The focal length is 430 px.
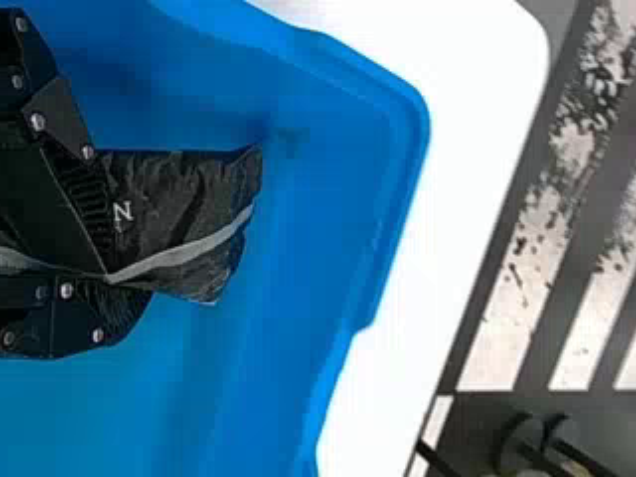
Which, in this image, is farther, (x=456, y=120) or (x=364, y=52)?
(x=456, y=120)

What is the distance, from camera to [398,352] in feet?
1.17

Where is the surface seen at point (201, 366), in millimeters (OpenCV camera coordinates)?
(-72, 80, 262)

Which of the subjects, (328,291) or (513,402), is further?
(513,402)

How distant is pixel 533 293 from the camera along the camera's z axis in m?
1.90

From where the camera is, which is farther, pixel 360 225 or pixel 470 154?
pixel 470 154

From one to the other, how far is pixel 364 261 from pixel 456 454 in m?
2.02

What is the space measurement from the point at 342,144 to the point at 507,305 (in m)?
1.79

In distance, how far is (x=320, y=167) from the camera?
0.24 metres

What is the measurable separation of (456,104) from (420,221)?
3.55 inches

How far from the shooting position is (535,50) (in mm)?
358

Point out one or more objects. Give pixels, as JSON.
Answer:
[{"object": "black packet", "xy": [187, 213]}]

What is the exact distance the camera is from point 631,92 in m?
1.89

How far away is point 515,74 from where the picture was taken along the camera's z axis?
0.35 m

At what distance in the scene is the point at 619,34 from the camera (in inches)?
68.38

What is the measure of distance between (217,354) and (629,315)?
2857 millimetres

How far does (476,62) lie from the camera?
12.76 inches

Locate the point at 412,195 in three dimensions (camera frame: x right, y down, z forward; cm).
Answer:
(4.5, -2.1, 21.3)
